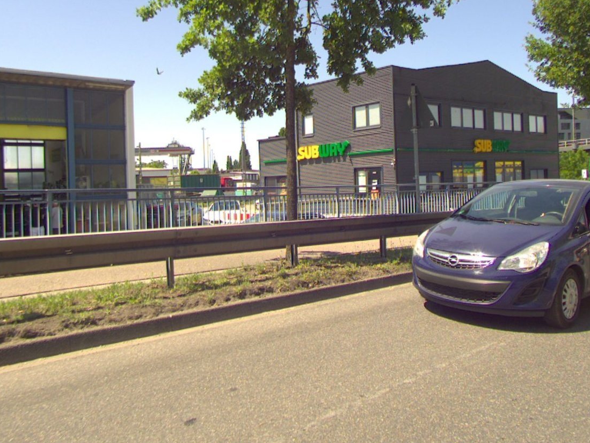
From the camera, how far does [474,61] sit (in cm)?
3001

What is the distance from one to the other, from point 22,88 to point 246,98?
14029mm

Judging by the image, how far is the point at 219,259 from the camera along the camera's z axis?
9.06 m

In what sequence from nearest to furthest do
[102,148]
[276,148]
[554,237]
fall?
1. [554,237]
2. [102,148]
3. [276,148]

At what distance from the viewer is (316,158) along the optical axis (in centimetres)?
2969

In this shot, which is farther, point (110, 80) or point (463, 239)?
point (110, 80)

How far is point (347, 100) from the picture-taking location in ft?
90.9

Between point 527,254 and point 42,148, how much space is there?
28.6 meters

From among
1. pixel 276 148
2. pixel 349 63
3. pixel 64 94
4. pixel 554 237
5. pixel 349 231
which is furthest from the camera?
pixel 276 148

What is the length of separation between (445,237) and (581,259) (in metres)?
1.35

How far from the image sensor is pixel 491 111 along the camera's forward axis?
3135cm

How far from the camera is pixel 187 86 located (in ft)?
28.5

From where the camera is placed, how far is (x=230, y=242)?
6342mm

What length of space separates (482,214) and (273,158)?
25.9m

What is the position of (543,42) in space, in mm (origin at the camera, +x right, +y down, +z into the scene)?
(7624, -5317, 16572)

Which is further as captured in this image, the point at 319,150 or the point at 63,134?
the point at 319,150

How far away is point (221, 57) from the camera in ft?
27.3

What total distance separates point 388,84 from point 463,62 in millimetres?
6271

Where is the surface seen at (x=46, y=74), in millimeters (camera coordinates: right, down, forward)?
(-8811, -4969, 18032)

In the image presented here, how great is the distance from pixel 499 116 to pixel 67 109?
24490mm

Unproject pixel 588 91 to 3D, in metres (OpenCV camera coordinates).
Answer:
(8.36, -3.60, 15.60)

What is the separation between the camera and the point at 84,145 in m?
24.2
